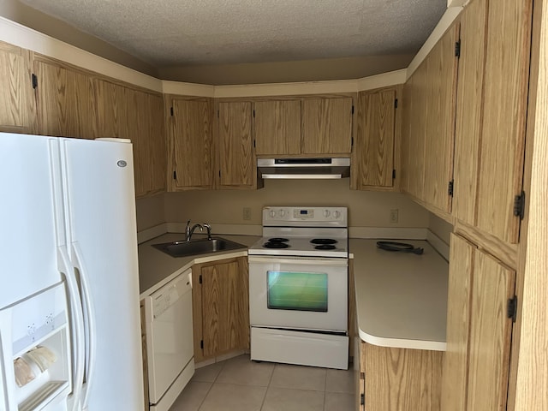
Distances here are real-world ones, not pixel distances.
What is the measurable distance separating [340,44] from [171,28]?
124cm

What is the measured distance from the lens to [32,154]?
4.15 feet

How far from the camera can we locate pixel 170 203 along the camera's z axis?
3.72 metres

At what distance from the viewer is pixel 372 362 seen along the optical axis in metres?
1.65

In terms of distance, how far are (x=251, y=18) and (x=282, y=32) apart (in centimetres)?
33

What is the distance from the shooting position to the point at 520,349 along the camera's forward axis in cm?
82

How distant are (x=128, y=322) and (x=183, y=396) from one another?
118 centimetres

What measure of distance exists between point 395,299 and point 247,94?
204 cm

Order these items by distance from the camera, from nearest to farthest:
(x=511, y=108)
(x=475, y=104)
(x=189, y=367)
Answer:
(x=511, y=108) < (x=475, y=104) < (x=189, y=367)

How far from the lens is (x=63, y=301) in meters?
1.38

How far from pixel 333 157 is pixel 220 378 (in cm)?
190

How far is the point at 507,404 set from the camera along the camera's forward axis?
863 millimetres

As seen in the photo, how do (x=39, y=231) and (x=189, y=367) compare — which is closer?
(x=39, y=231)

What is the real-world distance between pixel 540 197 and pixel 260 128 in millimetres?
2584

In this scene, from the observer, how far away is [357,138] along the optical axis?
3.05 m

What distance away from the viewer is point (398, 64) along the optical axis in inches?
126

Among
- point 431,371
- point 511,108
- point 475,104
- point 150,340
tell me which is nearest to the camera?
point 511,108

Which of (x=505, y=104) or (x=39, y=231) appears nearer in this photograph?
(x=505, y=104)

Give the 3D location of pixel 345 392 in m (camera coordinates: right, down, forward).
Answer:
(0.49, 1.29, 2.66)

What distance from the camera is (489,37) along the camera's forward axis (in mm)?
1027

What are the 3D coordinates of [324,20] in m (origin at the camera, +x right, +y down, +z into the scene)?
(0.32, -1.15, 2.39)

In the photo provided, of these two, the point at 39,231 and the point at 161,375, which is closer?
the point at 39,231

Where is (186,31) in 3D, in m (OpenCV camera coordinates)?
(-0.58, -1.16, 2.56)
